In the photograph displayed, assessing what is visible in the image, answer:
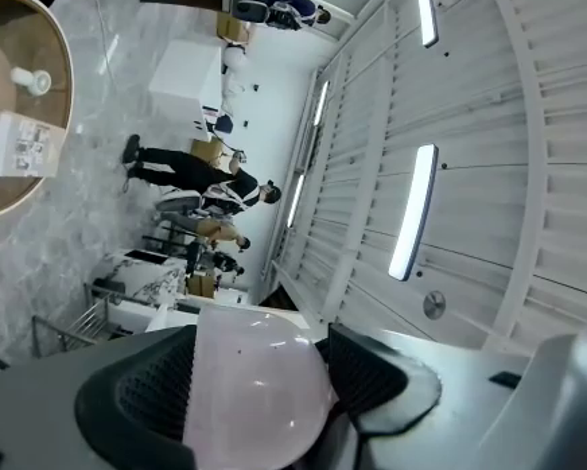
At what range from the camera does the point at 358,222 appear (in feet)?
8.937

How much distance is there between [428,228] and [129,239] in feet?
10.912

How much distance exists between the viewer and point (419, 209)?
160.0 centimetres

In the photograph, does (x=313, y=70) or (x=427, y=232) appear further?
(x=313, y=70)

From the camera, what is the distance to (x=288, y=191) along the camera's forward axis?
16.051 feet

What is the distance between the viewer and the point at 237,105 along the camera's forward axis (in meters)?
4.478

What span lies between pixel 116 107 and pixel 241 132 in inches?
151.27

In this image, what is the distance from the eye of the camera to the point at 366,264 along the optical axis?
255.0cm

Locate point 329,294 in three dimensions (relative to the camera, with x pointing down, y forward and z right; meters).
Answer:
(0.816, 2.773, 0.499)

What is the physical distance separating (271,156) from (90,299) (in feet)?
15.090

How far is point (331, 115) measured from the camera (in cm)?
416.6

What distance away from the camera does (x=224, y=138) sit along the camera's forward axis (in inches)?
177.74

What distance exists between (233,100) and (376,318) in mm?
5461

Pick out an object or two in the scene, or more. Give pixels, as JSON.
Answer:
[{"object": "pale dome", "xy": [251, 395]}]

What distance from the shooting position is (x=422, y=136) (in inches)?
79.47

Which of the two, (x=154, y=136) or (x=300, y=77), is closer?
(x=154, y=136)

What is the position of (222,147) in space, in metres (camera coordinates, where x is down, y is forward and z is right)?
(-2.133, 4.468, -1.675)

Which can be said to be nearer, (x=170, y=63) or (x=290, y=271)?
(x=170, y=63)
